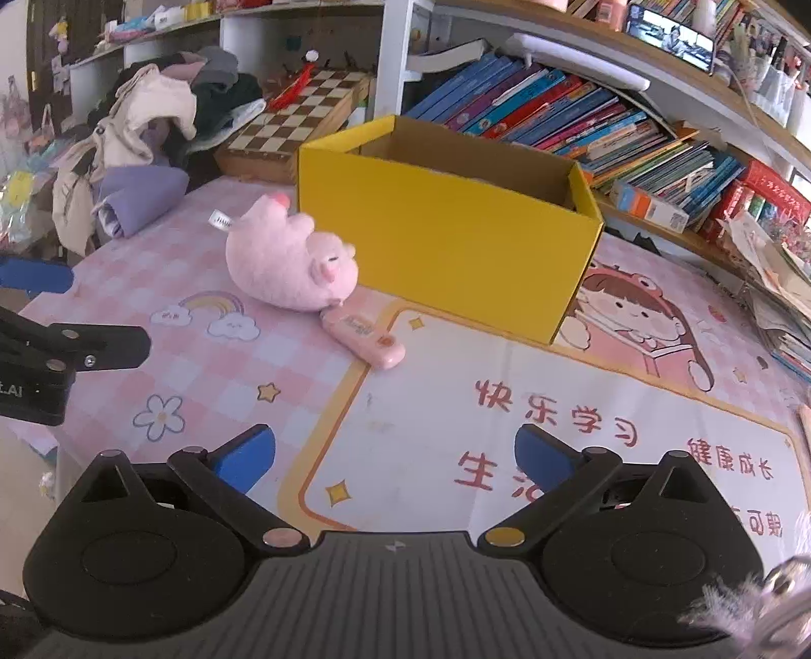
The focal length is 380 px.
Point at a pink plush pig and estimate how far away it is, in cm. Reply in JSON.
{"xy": [289, 259], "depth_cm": 26.3}
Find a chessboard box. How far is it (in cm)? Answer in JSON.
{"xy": [299, 122], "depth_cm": 49.7}
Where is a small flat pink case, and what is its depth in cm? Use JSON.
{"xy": [365, 337], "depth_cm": 26.0}
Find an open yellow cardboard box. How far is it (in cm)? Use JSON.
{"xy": [446, 223], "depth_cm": 26.6}
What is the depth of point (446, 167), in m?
0.43
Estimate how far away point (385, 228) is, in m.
0.29
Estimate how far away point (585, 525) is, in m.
0.05
